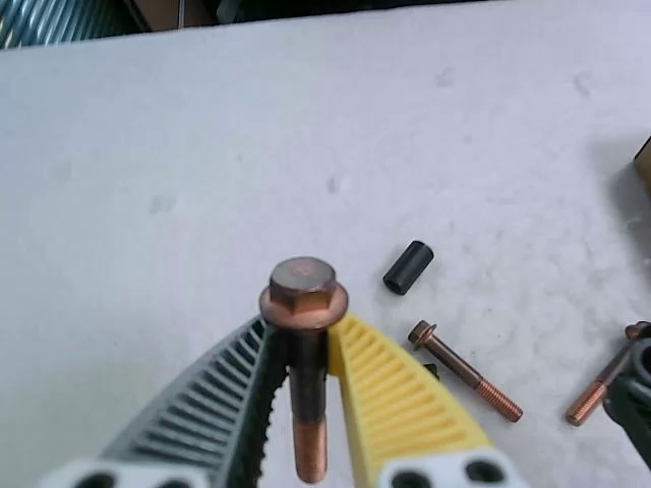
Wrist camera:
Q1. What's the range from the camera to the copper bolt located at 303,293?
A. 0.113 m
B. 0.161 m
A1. A

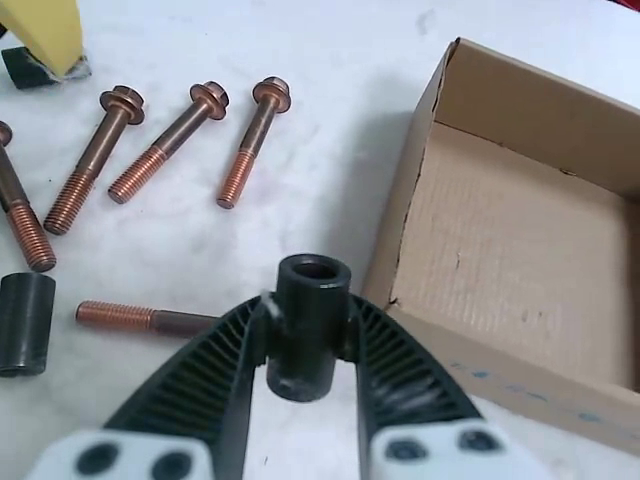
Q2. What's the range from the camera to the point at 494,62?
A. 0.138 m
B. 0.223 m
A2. B

